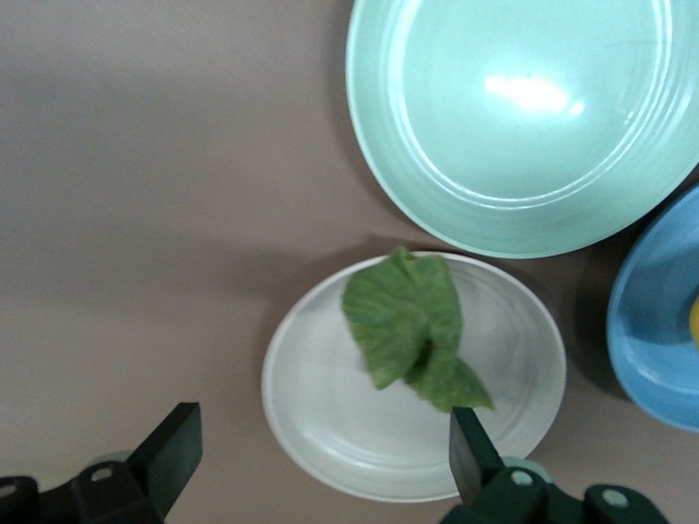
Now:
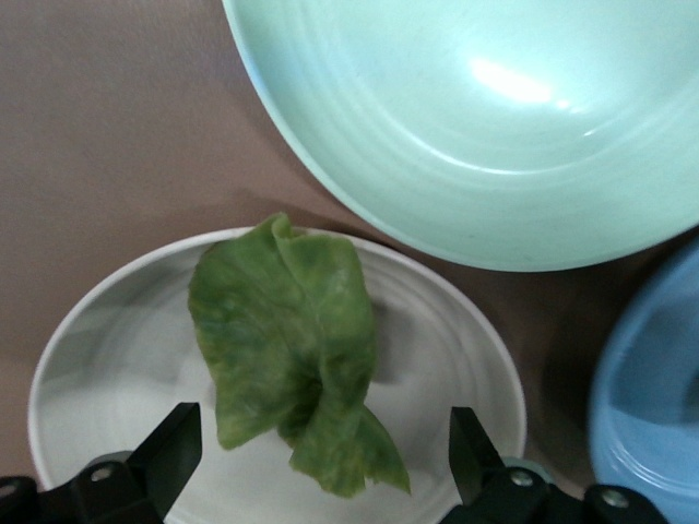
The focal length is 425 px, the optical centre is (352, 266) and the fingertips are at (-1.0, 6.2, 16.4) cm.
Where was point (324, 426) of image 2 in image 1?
[437, 367]
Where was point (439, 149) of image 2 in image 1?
[484, 192]
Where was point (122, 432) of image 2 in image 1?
[308, 391]
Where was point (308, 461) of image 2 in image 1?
[430, 391]
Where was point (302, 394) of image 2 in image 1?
[419, 352]
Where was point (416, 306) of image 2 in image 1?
[482, 287]
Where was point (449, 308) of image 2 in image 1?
[503, 285]
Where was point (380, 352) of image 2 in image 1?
[462, 319]
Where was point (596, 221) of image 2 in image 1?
[587, 218]
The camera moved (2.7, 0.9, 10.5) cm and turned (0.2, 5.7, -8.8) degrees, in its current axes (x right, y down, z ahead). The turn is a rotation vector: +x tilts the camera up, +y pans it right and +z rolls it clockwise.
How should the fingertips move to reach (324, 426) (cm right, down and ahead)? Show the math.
In image 1: (437, 367)
Lens distortion: small
With the camera's turn undone = (437, 367) rotated by (-0.2, -5.7, 8.8) degrees = (378, 376)
Parallax in x = 378 - 324 = 54 px
Pixels from centre = 378 - 352 = 26 px
Depth = (focal length * move right - pixels from centre * move ahead) / parallax = (425 * 2.7 - 26 * 10.5) / 54 = (1147.5 - 273) / 54 = 874.5 / 54 = 16.2 cm
Right of the camera = (x - centre x) * depth / focal length = (324 - 352) * 16.2 / 425 = -1.1 cm
Down from the camera = (y - centre y) * depth / focal length = (426 - 266) * 16.2 / 425 = 6.1 cm
From the fingertips = (right, down, depth) - fingertips = (-1.1, 6.1, 16.2) - (-1.0, 6.2, 16.4) = (-0.1, -0.1, -0.2) cm
Between the fingers? yes
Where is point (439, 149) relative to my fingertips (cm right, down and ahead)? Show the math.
In image 1: (484, 192)
Lens distortion: small
With the camera's turn undone = (484, 192) rotated by (-0.2, -5.7, 8.8) degrees = (448, 213)
Parallax in y = 213 - 149 = 64 px
Pixels from centre = 213 - 266 = -53 px
Depth = (focal length * move down - pixels from centre * move ahead) / parallax = (425 * 0.9 - (-53) * 10.5) / 64 = (382.5 - (-556.5)) / 64 = 939 / 64 = 14.7 cm
Right of the camera = (x - centre x) * depth / focal length = (439 - 352) * 14.7 / 425 = 3.0 cm
Down from the camera = (y - centre y) * depth / focal length = (149 - 266) * 14.7 / 425 = -4.0 cm
From the fingertips = (right, down, depth) - fingertips = (3.0, -4.0, 14.7) - (-1.0, 6.2, 16.4) = (4.0, -10.2, -1.7) cm
Between the fingers? no
